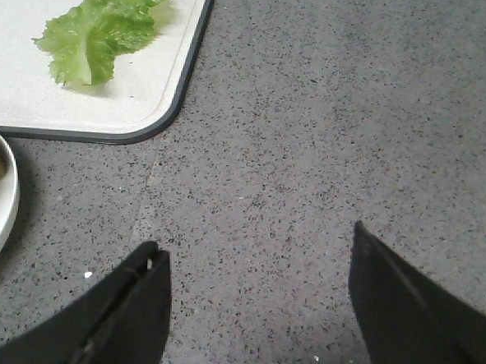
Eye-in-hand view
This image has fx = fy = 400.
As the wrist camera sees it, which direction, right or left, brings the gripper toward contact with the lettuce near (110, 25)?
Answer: left
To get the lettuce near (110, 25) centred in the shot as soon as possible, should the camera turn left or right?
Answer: left
